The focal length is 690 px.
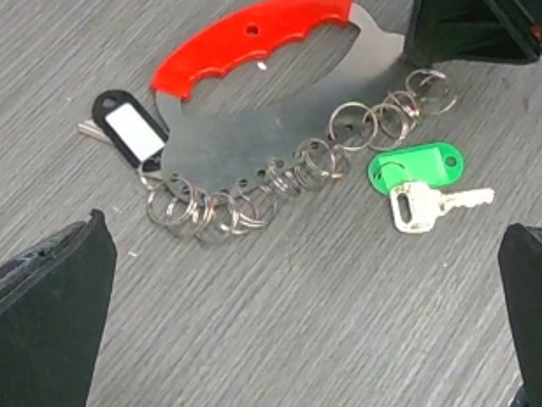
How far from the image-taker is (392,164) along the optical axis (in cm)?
32.9

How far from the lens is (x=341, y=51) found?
1.160 feet

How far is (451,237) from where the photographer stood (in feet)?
1.058

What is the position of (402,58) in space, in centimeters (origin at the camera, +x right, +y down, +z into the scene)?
(6.9, -7.6, 35.2)

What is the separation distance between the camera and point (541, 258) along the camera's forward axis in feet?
0.405

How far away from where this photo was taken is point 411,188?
0.326 metres

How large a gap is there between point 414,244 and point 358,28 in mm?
120

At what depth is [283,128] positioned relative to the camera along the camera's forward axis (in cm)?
33.7

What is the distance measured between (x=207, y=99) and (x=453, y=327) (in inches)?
6.27

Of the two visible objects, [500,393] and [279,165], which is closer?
[500,393]

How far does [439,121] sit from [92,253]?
0.790 ft

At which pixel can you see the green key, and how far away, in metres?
[416,167], 0.330 metres

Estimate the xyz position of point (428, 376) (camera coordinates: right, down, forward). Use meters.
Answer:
(0.069, 0.075, 0.302)

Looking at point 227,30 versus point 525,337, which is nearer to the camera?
point 525,337

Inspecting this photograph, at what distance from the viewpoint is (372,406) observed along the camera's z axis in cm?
29.7

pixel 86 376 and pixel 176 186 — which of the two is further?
pixel 176 186

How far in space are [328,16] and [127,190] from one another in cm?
13.6

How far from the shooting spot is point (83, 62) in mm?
345

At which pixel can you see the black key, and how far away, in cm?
(128, 125), 33.2 cm
